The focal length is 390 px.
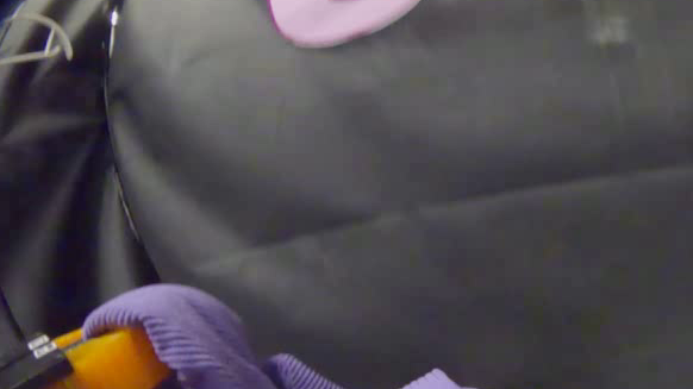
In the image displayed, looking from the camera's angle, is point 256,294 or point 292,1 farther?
point 256,294

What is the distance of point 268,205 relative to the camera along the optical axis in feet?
1.981

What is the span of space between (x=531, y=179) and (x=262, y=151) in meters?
0.402

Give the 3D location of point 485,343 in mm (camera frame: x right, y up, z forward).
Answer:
(206, -266, 528)

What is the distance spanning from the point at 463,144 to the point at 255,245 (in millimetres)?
377

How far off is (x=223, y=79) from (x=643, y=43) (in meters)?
0.641

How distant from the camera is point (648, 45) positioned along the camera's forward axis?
37.1 centimetres

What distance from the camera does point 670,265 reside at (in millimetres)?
412

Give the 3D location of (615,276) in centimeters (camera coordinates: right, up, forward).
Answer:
(38.8, -13.3, 44.5)

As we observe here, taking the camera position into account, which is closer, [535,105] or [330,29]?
[535,105]

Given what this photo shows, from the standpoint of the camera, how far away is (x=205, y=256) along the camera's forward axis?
67.7 centimetres

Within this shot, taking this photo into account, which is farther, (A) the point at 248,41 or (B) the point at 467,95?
(A) the point at 248,41

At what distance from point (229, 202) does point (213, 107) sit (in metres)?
0.181

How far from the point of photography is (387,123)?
0.514 meters

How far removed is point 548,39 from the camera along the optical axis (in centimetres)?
42.2

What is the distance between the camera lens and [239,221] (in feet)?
2.071

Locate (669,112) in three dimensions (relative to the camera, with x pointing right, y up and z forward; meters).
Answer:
(0.420, 0.154, 0.376)

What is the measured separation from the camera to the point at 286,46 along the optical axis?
1.825ft

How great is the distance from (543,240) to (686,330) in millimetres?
359

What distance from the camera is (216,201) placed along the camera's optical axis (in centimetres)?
64.7

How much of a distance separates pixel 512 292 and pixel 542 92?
328 mm
